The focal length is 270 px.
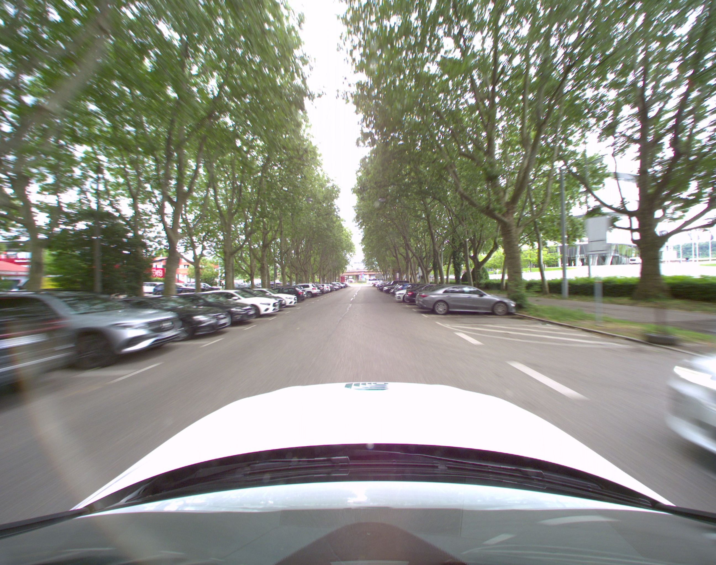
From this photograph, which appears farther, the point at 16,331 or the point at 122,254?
the point at 122,254

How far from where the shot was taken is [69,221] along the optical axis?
58.0 feet

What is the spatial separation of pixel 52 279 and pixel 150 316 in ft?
60.0

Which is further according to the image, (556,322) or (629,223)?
(629,223)

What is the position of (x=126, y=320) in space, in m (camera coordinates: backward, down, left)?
(-5.72, 0.82, 5.05)

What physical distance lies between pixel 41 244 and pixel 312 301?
16.6m

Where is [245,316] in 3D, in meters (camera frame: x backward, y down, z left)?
(-10.75, 1.43, 4.70)

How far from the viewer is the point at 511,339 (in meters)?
7.01

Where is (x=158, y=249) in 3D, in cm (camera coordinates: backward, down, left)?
(-3018, -346, 2300)

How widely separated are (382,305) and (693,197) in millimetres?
20521

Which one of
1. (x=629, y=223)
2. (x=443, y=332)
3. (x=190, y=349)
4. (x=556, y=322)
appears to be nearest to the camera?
(x=190, y=349)

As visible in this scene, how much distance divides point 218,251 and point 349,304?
3398 centimetres

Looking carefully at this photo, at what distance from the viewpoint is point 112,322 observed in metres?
5.56

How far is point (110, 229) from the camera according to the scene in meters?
18.5

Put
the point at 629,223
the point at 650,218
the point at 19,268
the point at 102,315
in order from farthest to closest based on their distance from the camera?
the point at 19,268
the point at 629,223
the point at 650,218
the point at 102,315

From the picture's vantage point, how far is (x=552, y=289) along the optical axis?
900 inches

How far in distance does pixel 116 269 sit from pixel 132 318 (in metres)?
17.8

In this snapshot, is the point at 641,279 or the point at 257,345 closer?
the point at 257,345

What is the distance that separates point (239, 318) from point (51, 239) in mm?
18244

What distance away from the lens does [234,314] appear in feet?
33.2

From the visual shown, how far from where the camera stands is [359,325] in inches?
373

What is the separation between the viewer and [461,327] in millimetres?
8790

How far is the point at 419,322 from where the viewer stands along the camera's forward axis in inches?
394
